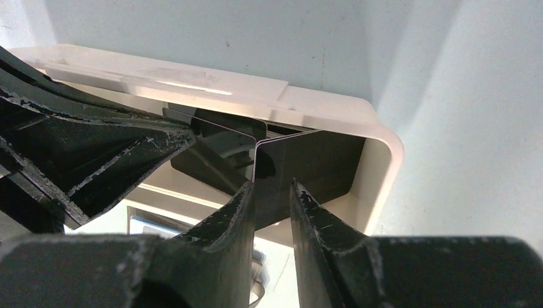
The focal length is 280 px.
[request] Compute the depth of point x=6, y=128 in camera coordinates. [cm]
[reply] I'd estimate 11.2 centimetres.
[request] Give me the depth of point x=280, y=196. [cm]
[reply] 18.6 centimetres, roughly.
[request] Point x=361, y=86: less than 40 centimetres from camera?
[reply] Yes
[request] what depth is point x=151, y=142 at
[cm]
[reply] I'd say 16.4 centimetres.
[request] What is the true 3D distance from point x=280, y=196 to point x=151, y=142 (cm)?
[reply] 8.8 centimetres or so.
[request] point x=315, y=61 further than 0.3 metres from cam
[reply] No
